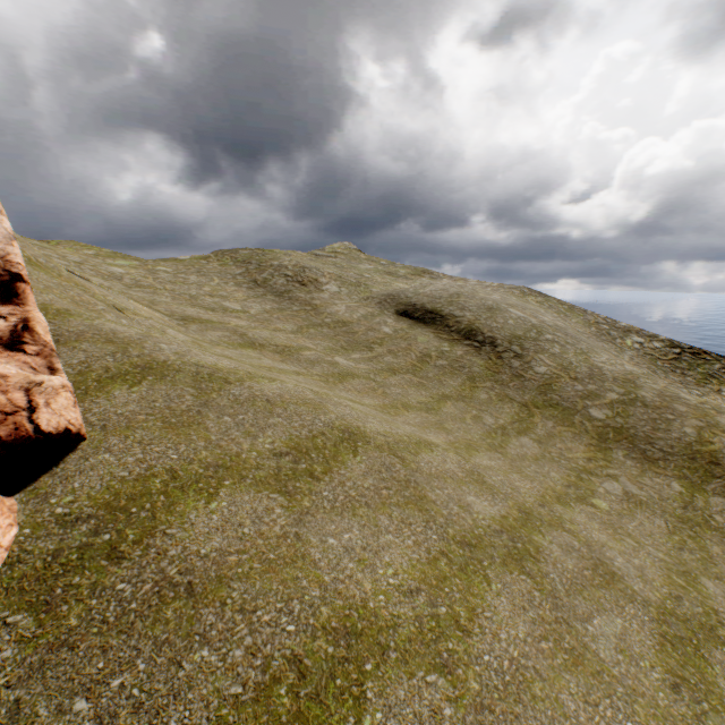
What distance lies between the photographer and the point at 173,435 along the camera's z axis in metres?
6.16

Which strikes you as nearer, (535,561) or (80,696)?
(80,696)

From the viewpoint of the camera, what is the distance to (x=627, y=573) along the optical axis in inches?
319

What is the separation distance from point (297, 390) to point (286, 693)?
6.43 metres

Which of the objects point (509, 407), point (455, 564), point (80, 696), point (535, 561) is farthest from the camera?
point (509, 407)

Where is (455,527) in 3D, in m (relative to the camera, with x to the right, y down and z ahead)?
(1.75, 3.09, 6.79)

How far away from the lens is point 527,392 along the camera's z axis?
1822cm

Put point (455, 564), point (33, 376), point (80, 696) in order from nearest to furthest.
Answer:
1. point (80, 696)
2. point (33, 376)
3. point (455, 564)

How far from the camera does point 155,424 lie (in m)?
6.25

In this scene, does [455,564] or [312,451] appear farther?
[312,451]

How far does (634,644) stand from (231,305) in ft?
72.9

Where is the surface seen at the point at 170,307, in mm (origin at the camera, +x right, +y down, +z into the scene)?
(-9286, -2657, 17531)

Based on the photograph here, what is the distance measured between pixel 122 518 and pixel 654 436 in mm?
19100

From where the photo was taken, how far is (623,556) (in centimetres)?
884

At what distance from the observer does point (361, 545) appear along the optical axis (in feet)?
18.0

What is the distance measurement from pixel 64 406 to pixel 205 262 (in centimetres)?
3073

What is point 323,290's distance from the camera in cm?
2977

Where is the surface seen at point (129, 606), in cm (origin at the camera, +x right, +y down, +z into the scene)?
(-251, 264, 391)

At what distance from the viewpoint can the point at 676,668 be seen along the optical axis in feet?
20.1

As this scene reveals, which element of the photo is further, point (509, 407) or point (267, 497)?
point (509, 407)

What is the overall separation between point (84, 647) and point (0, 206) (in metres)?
8.71

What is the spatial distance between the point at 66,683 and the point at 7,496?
2.47 meters

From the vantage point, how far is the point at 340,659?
3918 mm
